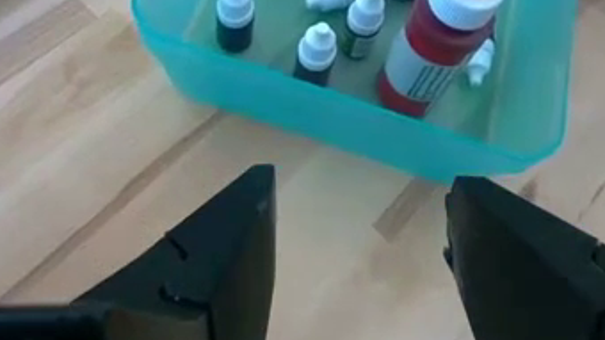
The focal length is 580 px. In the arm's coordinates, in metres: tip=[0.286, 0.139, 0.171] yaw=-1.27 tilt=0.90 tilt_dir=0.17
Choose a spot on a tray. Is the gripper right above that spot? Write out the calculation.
Tray: pixel (524, 123)
Where the gripper would land: (281, 329)
Gap right in the picture ≈ 0.107 m
Gap up in the picture ≈ 0.085 m
Picture right, in the arm's axes = (cos(yaw), sin(yaw)) = (cos(-1.27), sin(-1.27)) = (0.296, -0.955)
Picture up, in the arm's axes = (-sin(yaw), cos(yaw)) = (0.955, 0.296)
Move = gap right × picture right + gap up × picture up = 0.107 × (0.296, -0.955) + 0.085 × (0.955, 0.296) = (0.113, -0.077) m
Target = tip + move = (0.286, 0.139) + (0.113, -0.077) = (0.399, 0.062) m
Length of the move = √(0.113² + (-0.077)²) = 0.137 m
Lined up (within 0.02 m)? 0.137 ≥ 0.02, so no
